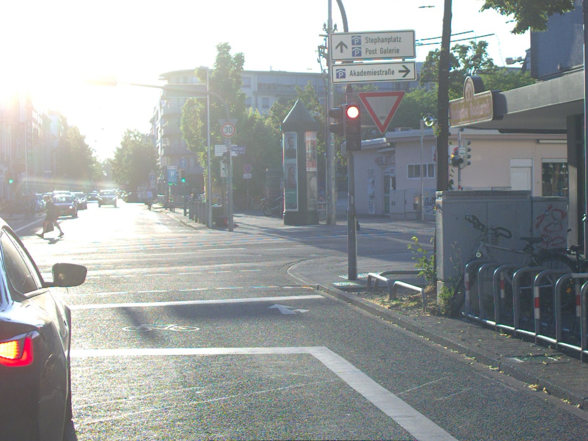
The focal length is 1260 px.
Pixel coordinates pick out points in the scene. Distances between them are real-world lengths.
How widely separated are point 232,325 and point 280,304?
9.59 ft

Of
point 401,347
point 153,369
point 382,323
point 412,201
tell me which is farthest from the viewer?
point 412,201

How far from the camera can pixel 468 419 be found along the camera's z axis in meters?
8.79

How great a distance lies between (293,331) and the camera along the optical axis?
14439mm

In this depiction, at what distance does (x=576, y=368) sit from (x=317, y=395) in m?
2.48

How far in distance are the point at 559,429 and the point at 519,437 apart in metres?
0.49

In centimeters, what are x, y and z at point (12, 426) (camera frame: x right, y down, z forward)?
(-106, 77, 475)

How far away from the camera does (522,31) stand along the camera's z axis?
58.7ft

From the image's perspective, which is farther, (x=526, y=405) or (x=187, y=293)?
(x=187, y=293)

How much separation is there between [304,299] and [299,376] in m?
7.80

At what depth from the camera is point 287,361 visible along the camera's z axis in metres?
11.8

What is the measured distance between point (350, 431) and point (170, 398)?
71.3 inches

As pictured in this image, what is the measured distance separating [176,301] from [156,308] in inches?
50.5

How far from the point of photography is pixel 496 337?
43.3 ft

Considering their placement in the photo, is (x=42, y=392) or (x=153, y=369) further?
(x=153, y=369)

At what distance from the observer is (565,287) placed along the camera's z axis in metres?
12.7

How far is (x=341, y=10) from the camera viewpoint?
52.0 metres

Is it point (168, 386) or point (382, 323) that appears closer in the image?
point (168, 386)

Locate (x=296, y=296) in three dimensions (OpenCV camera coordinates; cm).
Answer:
(4, 116, 1936)

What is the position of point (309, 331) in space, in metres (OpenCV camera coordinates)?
(0.18, 1.27, 14.44)

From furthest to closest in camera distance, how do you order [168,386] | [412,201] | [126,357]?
[412,201] → [126,357] → [168,386]

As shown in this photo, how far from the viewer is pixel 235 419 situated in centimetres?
881

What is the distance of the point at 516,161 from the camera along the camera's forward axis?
5756 cm
